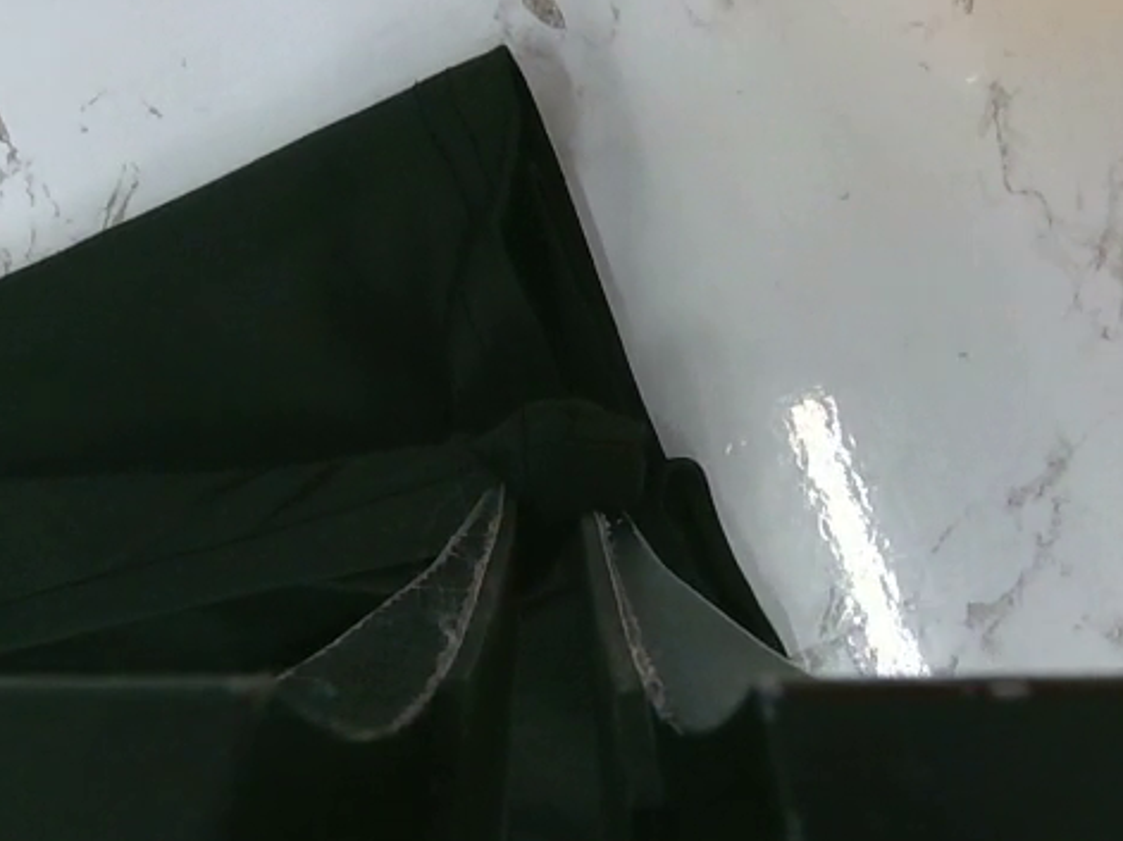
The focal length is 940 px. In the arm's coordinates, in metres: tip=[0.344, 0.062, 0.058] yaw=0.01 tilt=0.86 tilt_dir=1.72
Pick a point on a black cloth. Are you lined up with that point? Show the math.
Black cloth: pixel (170, 451)
Where the gripper would land if it went straight down: (548, 513)
Gap right in the image: about -0.089 m
Gap up in the image: about 0.006 m
Image right, in the arm's axes = (cos(yaw), sin(yaw)) = (cos(0.01), sin(0.01)) = (1.000, 0.010)
Image up, in the arm's axes = (-sin(yaw), cos(yaw)) = (-0.010, 1.000)
Move = gap right * image right + gap up * image up = -0.089 * (1.000, 0.010) + 0.006 * (-0.010, 1.000) = (-0.089, 0.005) m
Target = tip + move = (0.344, 0.062) + (-0.089, 0.005) = (0.255, 0.067) m
Length of the move = sqrt((-0.089)^2 + 0.005^2) = 0.089 m
Lined up (within 0.02 m)? 0.089 >= 0.02, so no
